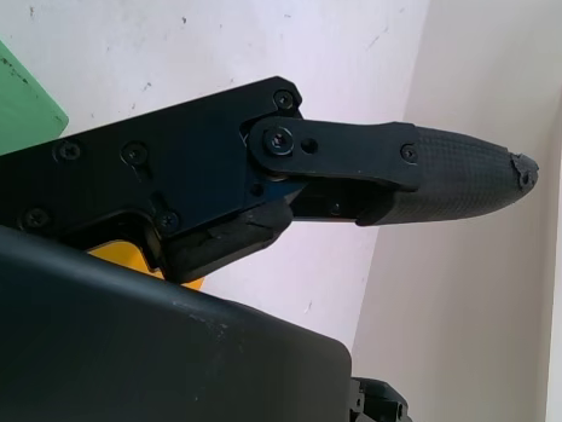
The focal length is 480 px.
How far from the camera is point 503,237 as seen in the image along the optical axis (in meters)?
0.67

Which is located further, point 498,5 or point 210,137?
point 498,5

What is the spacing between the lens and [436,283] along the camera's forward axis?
670mm

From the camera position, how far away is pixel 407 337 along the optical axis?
2.143 ft

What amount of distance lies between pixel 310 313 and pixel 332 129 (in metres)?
0.43

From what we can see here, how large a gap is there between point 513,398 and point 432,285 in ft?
0.59

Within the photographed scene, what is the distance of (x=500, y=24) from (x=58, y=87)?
818 mm

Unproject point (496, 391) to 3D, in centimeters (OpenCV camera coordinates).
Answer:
(28.6, 23.9, 60.3)

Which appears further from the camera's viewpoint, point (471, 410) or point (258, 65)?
point (471, 410)

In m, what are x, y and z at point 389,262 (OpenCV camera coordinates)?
(0.163, 0.078, 0.699)

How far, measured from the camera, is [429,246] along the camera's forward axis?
691mm

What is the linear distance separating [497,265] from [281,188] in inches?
25.66

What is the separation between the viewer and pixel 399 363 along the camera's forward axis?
64.2cm

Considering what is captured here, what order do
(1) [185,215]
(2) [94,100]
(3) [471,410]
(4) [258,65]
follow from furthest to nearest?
(3) [471,410], (4) [258,65], (2) [94,100], (1) [185,215]

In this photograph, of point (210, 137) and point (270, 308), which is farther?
point (270, 308)

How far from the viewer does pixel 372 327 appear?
0.67 m

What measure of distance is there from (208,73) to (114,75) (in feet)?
0.27

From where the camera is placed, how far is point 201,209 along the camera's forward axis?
0.08 meters

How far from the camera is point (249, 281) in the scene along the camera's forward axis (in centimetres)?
38.0

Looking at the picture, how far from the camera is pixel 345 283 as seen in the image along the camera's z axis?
605 millimetres

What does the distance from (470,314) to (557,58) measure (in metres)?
0.45

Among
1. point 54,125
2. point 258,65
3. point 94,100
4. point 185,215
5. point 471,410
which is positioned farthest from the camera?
point 471,410

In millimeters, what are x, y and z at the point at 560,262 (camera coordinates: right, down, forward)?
(384, 71, 625)
